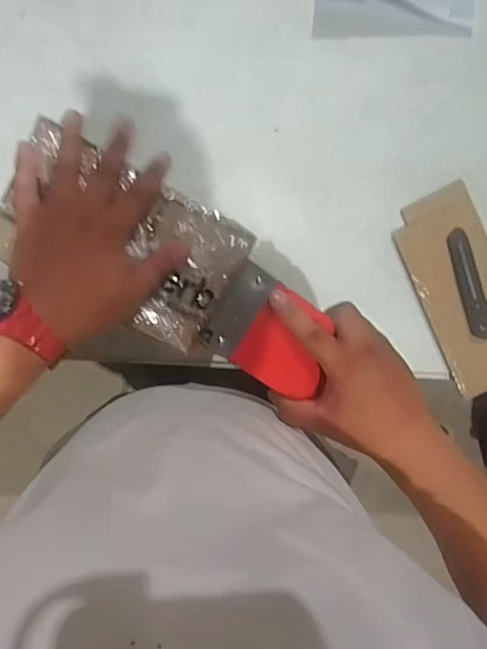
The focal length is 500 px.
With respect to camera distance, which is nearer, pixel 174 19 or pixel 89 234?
pixel 89 234

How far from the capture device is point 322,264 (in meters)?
0.68

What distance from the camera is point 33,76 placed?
0.67 metres

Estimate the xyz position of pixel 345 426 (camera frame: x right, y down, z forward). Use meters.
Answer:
(0.083, 0.085, 0.403)

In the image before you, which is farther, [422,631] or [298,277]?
[298,277]

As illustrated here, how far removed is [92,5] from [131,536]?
686 mm

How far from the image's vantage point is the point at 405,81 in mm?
687

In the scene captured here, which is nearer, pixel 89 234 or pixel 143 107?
pixel 89 234

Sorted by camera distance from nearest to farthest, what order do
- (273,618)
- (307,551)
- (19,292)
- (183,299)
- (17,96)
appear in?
(273,618) < (307,551) < (19,292) < (183,299) < (17,96)

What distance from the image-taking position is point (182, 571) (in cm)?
22.0

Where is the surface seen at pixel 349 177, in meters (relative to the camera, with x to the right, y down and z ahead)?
(0.140, -0.192, 0.691)

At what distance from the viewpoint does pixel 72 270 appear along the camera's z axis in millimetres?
365

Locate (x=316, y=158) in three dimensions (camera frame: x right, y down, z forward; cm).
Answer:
(9.6, -21.7, 69.1)

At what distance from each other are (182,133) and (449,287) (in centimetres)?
41.1

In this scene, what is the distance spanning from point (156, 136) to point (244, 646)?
2.073 ft

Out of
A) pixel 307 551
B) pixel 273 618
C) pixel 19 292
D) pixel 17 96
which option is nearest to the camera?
pixel 273 618

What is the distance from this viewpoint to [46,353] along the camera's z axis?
359 millimetres

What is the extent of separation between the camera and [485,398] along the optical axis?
1437mm

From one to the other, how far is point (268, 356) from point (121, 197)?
0.568 feet

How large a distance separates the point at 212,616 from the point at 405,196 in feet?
2.04

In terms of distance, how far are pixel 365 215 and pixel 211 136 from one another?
23.1cm

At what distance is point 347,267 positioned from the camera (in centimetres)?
68.2

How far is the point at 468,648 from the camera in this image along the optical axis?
212 millimetres
